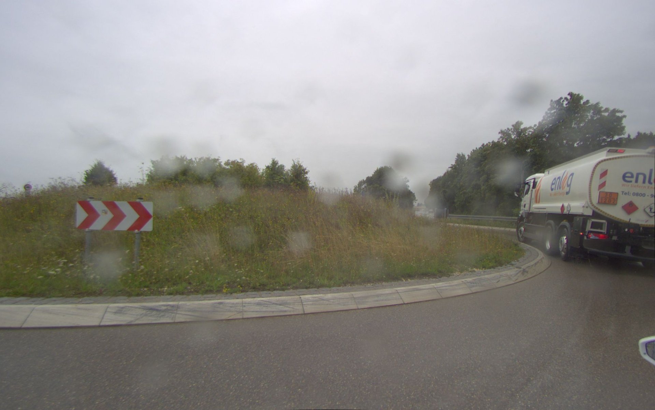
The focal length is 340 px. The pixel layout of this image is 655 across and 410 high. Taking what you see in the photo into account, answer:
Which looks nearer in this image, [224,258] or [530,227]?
[224,258]

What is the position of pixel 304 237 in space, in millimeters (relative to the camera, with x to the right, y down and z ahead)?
(-605, 690, 8076)

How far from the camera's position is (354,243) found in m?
8.11

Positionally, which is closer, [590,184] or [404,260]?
[404,260]

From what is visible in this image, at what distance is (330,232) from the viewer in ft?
28.9

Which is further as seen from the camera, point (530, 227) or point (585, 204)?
point (530, 227)

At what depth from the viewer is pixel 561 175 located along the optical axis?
29.6 ft

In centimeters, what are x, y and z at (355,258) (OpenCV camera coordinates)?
(52, 99, 683)

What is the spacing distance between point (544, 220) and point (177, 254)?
364 inches

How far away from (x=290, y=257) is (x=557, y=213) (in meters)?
7.30

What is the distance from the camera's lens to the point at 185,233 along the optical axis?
6300 millimetres

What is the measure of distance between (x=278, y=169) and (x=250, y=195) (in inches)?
167

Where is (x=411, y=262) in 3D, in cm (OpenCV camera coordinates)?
(162, 105, 666)

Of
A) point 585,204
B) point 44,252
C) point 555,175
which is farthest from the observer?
point 555,175

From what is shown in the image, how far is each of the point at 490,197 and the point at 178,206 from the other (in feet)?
157

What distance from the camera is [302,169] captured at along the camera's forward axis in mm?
16260

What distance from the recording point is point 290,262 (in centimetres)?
666

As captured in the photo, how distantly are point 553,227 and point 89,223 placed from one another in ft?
35.4

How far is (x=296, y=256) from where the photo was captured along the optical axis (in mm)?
6889

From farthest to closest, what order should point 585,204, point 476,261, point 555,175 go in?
1. point 555,175
2. point 585,204
3. point 476,261

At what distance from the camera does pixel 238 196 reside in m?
10.3

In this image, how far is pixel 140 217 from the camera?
234 inches

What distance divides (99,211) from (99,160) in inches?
1518
